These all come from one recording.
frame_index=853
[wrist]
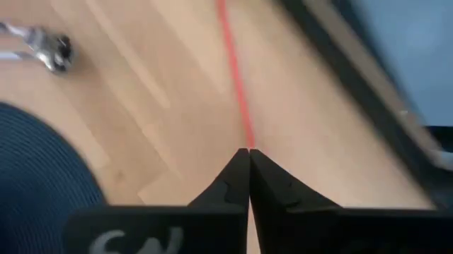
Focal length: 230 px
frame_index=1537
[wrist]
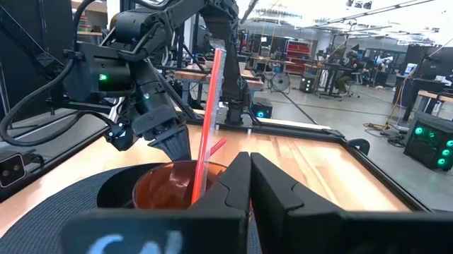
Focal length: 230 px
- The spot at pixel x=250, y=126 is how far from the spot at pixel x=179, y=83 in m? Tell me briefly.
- My estimate is 1.349m.
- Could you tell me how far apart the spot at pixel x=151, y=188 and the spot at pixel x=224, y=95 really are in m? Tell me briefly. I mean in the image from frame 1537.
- It's about 0.546m.
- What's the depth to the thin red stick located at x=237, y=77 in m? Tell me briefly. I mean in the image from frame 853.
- Maybe 0.250m.
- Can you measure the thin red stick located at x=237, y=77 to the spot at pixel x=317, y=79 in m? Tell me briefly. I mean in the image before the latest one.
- 0.084m
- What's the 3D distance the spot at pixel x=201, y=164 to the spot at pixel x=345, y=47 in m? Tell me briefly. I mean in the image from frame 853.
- Around 0.193m, point to point.
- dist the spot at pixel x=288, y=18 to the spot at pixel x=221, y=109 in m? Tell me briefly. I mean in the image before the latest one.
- Straight line: 0.121m.
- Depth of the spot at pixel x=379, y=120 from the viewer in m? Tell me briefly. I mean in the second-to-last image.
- 0.232m.
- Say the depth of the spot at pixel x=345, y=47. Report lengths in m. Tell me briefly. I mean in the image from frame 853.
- Around 0.235m.
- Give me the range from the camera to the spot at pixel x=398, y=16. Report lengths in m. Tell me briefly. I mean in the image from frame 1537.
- 4.418m, roughly.
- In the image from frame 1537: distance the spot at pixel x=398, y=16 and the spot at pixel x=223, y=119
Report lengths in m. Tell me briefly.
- Somewhere around 5.361m.
